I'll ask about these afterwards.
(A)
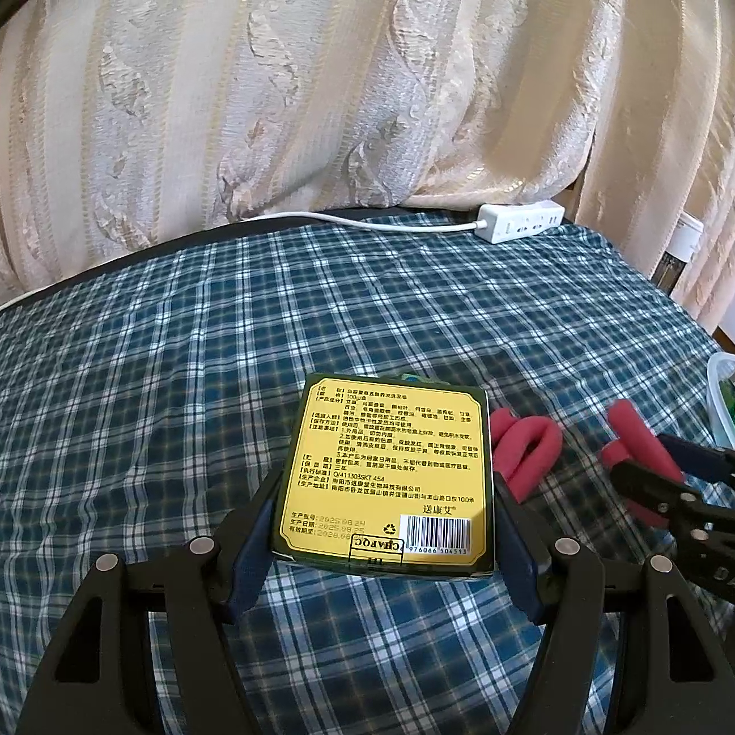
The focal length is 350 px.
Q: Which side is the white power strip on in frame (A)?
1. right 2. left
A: 1
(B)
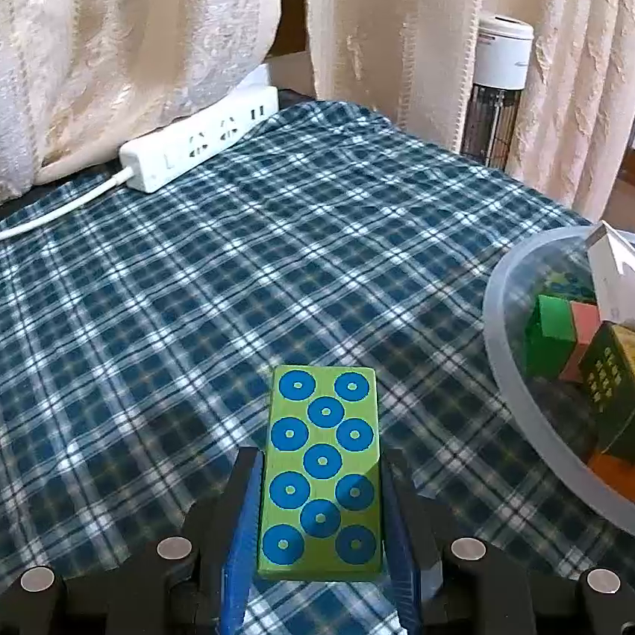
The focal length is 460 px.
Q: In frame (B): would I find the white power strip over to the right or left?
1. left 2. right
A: 1
